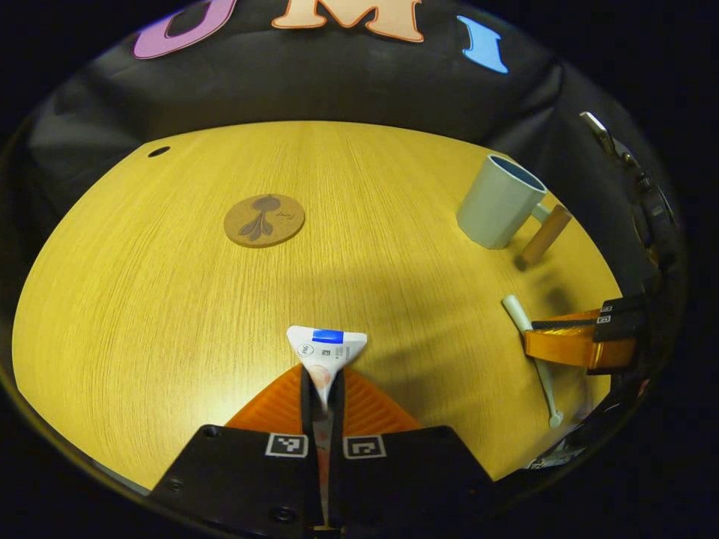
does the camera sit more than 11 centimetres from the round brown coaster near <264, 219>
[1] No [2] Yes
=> 2
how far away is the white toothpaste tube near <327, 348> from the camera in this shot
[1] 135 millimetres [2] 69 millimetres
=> 1
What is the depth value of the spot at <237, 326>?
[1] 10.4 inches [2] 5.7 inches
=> 2
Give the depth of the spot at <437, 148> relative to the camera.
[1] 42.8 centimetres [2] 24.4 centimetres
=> 1
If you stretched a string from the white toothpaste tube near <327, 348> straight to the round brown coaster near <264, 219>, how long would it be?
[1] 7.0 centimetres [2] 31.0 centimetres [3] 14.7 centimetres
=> 3
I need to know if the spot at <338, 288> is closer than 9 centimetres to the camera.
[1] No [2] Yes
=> 1
